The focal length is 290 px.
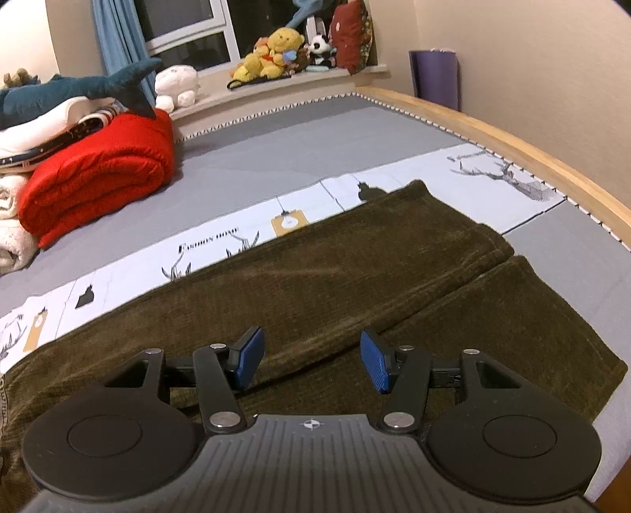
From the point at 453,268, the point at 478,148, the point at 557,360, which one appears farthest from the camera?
the point at 478,148

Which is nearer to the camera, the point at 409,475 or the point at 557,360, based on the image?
the point at 409,475

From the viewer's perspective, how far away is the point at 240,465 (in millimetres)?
43

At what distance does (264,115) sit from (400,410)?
53.29 inches

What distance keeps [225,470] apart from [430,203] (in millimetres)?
509

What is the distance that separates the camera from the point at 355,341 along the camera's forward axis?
0.297m

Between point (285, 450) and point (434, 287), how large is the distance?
1.052 feet

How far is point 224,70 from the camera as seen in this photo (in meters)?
1.635

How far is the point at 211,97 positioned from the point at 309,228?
1.137 metres

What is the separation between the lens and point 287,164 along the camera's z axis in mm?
721

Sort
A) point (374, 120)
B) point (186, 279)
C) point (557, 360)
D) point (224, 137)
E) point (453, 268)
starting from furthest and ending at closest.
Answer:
point (224, 137)
point (374, 120)
point (186, 279)
point (453, 268)
point (557, 360)

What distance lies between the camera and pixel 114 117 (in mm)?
752

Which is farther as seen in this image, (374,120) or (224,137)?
(224,137)

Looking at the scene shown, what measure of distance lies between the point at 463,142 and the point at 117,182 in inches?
38.19

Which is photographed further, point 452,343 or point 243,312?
point 243,312

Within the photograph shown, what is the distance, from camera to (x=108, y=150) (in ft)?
2.073

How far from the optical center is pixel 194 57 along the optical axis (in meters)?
1.616

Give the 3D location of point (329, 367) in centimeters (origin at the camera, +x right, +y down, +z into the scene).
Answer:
(1.9, 10.3, 28.5)

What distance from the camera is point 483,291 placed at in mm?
312

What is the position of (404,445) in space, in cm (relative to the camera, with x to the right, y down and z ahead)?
(1.9, 3.5, 4.9)

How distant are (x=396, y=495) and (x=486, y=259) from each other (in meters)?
0.385

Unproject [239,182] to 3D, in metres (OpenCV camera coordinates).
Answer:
(-0.172, -0.200, 0.693)

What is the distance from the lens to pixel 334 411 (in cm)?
24.7
